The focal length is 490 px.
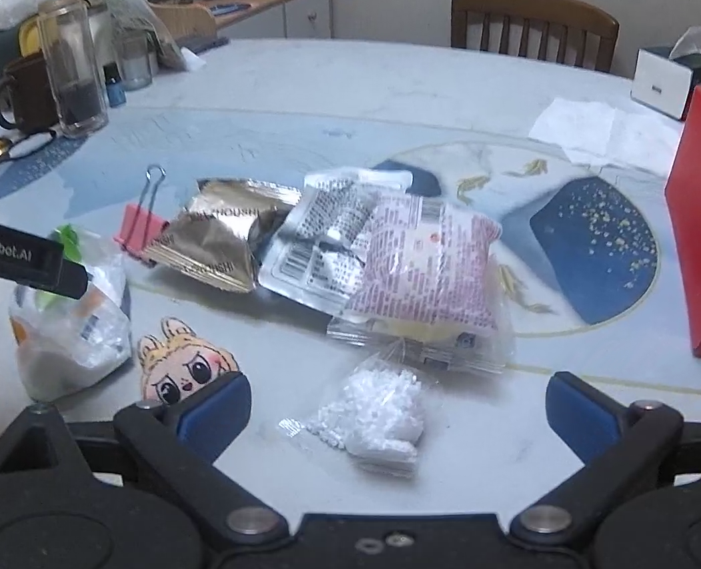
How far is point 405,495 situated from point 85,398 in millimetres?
182

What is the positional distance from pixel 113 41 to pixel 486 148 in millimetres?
560

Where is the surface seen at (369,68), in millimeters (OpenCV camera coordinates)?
(21, -295, 636)

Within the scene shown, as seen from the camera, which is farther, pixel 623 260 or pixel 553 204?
pixel 553 204

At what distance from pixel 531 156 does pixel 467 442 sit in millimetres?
307

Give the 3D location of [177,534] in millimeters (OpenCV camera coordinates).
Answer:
(-22, 31, 54)

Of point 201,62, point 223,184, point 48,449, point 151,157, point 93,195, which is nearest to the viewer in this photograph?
point 48,449

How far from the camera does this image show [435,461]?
21.7 cm

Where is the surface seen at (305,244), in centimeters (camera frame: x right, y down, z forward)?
(-2.6, -2.3, 28.2)

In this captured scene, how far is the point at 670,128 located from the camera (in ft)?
1.59

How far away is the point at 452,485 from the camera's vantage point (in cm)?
20.7

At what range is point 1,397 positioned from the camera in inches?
9.74

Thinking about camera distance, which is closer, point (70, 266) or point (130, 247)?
point (70, 266)

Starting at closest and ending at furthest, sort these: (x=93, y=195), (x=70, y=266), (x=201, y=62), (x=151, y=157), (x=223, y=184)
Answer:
(x=70, y=266)
(x=223, y=184)
(x=93, y=195)
(x=151, y=157)
(x=201, y=62)

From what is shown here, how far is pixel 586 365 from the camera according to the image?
0.822 feet

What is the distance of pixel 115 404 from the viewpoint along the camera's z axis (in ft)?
0.81

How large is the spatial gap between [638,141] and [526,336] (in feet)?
1.07

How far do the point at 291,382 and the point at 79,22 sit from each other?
1.644 feet

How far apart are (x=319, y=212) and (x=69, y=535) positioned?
25.1 cm

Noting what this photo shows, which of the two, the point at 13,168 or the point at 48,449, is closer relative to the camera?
the point at 48,449

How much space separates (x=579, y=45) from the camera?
108.9 centimetres

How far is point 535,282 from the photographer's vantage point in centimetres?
30.3

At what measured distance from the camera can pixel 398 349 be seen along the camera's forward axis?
23.4 centimetres
